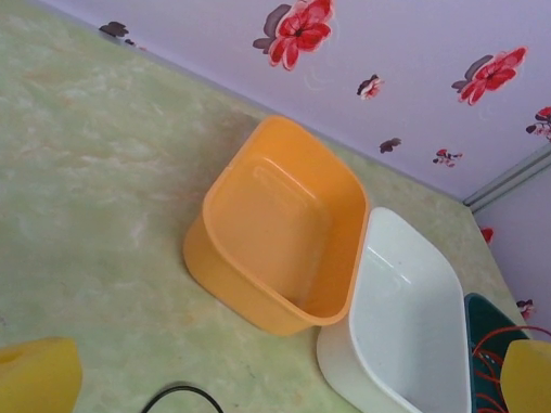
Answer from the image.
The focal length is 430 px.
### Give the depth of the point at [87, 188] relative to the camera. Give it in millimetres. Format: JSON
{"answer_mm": 369}

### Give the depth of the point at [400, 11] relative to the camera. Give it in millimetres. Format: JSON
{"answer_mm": 564}

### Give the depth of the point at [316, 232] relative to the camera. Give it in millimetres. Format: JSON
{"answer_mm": 524}

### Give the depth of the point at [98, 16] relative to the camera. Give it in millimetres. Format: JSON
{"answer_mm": 513}

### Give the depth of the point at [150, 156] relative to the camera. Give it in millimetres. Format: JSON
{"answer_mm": 433}

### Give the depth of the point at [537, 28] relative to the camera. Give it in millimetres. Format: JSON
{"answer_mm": 614}

